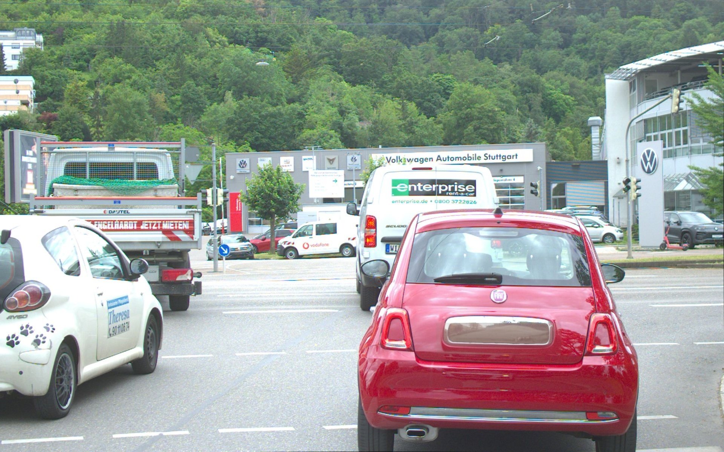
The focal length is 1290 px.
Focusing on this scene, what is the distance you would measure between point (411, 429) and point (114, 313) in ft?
12.7

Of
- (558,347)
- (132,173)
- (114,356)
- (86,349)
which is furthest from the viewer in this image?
(132,173)

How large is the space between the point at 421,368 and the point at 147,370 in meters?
4.56

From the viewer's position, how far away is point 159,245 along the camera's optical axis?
15.9 m

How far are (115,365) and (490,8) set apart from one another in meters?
23.1

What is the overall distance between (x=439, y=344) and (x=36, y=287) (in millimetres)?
3190

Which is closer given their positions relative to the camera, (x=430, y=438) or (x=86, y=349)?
(x=430, y=438)

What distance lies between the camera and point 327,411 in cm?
973

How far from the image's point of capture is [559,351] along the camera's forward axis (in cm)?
676

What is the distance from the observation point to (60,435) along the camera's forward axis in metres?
8.56

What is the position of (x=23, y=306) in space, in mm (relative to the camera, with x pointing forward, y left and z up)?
(8609, 2235, -564)

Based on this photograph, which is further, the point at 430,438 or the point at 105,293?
the point at 105,293

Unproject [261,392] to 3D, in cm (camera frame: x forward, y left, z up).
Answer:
(1065, 80, -140)

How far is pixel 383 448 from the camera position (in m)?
6.97

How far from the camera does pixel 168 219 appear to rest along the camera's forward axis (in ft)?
52.2

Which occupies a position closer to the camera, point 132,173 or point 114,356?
point 114,356

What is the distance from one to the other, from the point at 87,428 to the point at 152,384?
2.05 metres

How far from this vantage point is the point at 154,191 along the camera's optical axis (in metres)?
17.8

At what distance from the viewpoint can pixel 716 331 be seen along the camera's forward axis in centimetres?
1533

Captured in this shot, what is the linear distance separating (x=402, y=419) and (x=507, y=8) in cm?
2599

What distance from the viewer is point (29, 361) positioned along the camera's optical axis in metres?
8.51

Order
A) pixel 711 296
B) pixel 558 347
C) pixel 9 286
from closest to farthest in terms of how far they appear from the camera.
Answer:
pixel 558 347, pixel 9 286, pixel 711 296

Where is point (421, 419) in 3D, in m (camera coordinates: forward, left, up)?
(6.84, -0.33, -1.04)
